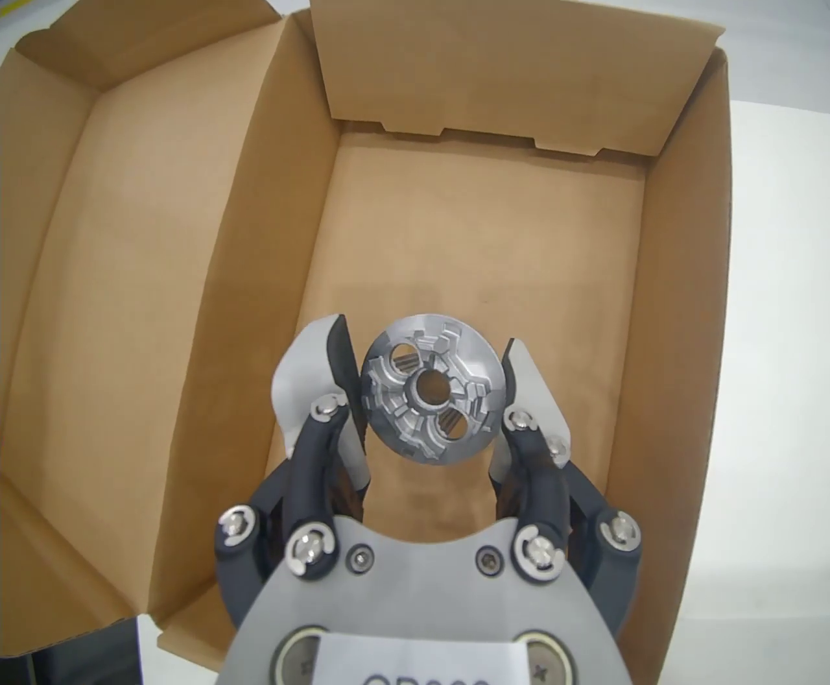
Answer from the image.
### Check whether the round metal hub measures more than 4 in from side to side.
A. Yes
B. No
B. No

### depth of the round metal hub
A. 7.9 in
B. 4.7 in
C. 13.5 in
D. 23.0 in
B. 4.7 in

